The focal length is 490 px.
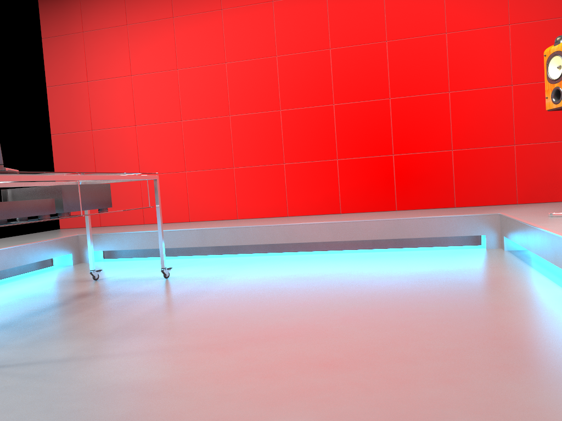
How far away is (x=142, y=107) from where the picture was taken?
16.0 ft

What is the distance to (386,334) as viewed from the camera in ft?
5.73

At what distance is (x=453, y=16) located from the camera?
13.6ft

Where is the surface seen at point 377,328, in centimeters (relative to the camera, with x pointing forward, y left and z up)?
(182, -36, -44)

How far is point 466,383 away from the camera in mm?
1291

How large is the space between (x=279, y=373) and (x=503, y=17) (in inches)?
150

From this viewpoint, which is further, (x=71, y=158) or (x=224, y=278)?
(x=71, y=158)

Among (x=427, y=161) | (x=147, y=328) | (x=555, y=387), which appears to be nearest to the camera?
(x=555, y=387)

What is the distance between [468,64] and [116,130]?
340cm

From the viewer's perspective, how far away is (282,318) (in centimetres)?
205

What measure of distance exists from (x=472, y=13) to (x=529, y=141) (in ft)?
3.85

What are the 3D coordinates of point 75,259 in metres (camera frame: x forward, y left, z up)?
(4.17, 1.76, -0.42)

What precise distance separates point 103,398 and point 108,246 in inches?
117

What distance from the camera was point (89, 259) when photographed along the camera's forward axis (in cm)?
327

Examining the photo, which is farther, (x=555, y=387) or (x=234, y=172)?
(x=234, y=172)

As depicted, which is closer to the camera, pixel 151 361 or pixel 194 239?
pixel 151 361

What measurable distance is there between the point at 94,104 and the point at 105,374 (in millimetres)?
4032

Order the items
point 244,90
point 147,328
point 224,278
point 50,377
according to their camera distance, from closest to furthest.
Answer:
point 50,377 → point 147,328 → point 224,278 → point 244,90

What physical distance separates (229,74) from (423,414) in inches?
158

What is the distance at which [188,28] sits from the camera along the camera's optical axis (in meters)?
4.70

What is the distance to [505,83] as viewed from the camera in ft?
13.4

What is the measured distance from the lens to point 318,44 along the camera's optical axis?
4.42 m

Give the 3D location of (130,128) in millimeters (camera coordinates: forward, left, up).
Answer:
(4912, 1515, 828)
